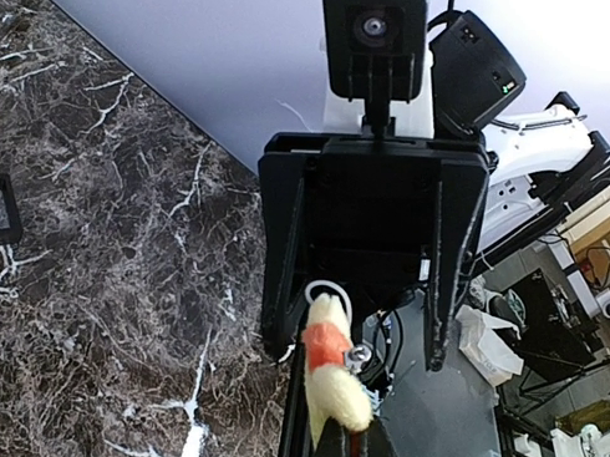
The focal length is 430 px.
How far is pixel 82,164 from me, looking through this camera in centimeters?
46.1 cm.
How far is pixel 126,123 from me, looking through this camera in centimeters?
55.2 cm.
How far is pixel 257,222 from me, looking through this camera in centimeters?
64.4 cm.
How far is pixel 162,239 from me, looking through this camera in centimeters?
49.3 cm.
How far is pixel 583,382 from me, looking through this camera in centimeters?
323.5 cm.
How far is pixel 235,26 from me, looking through this camera in centimeters?
62.2 cm.
How far from the camera would you say pixel 95,188 is in centimeters?
45.7 cm.
